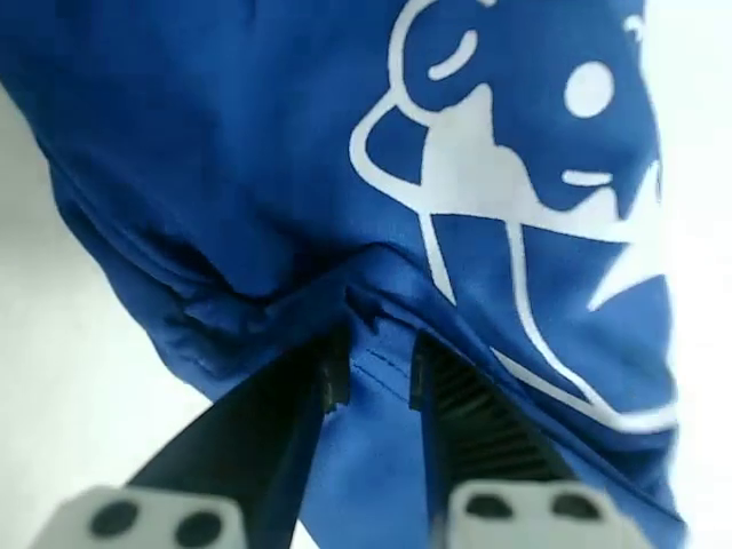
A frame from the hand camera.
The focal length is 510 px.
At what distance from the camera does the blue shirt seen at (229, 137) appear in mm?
That's 122 mm.

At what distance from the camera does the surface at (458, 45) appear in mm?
That's 116 mm.

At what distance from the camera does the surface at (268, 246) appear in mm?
That's 127 mm.

